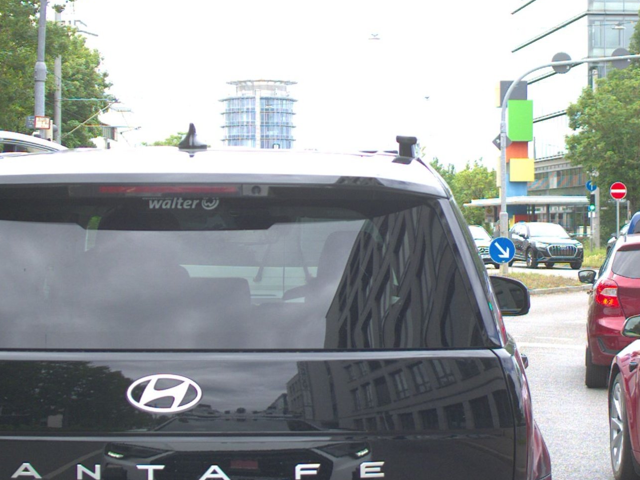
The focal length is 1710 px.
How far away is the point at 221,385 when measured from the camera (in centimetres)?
374

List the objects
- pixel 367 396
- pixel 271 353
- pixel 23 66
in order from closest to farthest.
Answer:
pixel 367 396, pixel 271 353, pixel 23 66

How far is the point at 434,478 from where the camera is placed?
149 inches

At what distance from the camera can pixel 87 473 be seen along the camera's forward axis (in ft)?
12.2

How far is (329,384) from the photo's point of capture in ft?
12.3

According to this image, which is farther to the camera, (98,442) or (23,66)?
(23,66)

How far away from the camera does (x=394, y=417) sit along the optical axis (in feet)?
12.3

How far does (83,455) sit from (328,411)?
54 centimetres

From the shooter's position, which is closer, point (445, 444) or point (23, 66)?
point (445, 444)

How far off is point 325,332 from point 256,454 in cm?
36

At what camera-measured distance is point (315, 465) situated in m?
3.78

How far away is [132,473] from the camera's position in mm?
3808

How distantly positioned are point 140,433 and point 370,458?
1.65ft

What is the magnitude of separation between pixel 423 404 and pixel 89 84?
2871 inches

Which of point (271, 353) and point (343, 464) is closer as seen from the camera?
point (343, 464)

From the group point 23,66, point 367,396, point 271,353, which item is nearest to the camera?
point 367,396

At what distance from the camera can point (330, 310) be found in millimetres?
4376

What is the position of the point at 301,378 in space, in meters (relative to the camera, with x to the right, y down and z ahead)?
(-0.04, 0.31, 3.78)

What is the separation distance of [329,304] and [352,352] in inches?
7.3

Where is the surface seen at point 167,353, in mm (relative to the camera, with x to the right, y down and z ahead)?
(-335, 246, 3747)

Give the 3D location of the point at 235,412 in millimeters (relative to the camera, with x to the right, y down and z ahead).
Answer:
(-181, 368, 3679)

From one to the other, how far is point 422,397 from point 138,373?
0.63 meters

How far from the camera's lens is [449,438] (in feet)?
12.4
